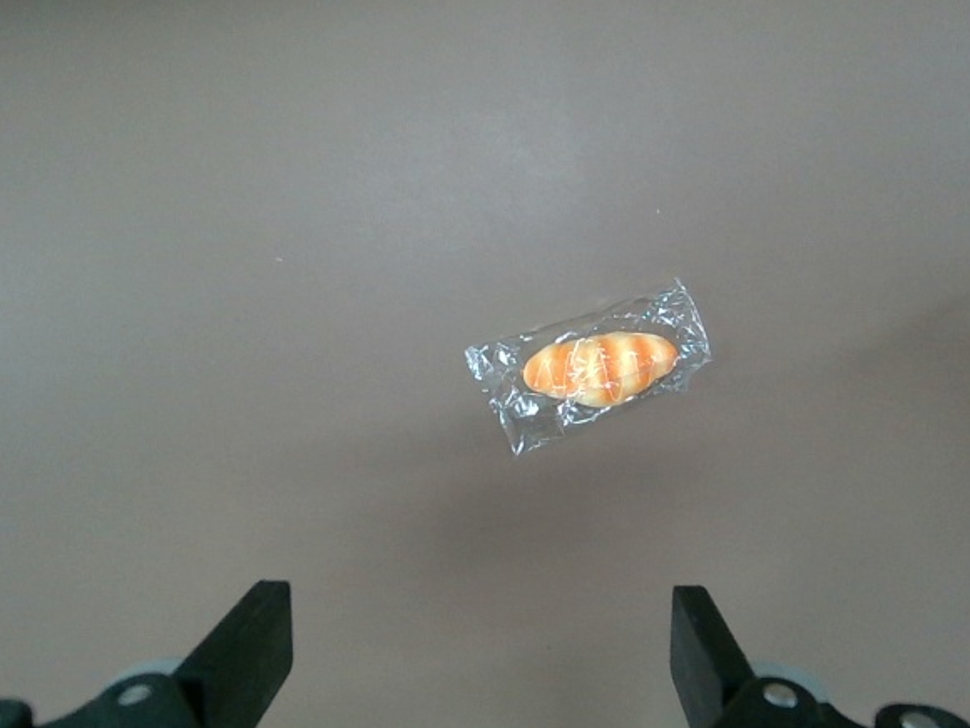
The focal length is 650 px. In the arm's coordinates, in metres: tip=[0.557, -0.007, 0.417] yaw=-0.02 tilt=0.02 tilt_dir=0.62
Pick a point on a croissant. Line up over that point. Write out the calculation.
Croissant: at (599, 370)
Where the gripper would land: (502, 340)
Gap right in the image: about 0.082 m
Gap up in the image: about -0.023 m
Image right, in the arm's axes = (cos(yaw), sin(yaw)) = (cos(-0.02), sin(-0.02)) = (1.000, -0.020)
Image up, in the arm's axes = (-sin(yaw), cos(yaw)) = (0.020, 1.000)
Move = gap right * image right + gap up * image up = 0.082 * (1.000, -0.020) + (-0.023) * (0.020, 1.000) = (0.082, -0.025) m
New position = tip + move = (0.557, -0.007) + (0.082, -0.025) = (0.639, -0.032) m
Length of the move = sqrt(0.082^2 + (-0.025)^2) = 0.086 m
Lined up before moving (within 0.02 m)? 0.086 >= 0.02, so no
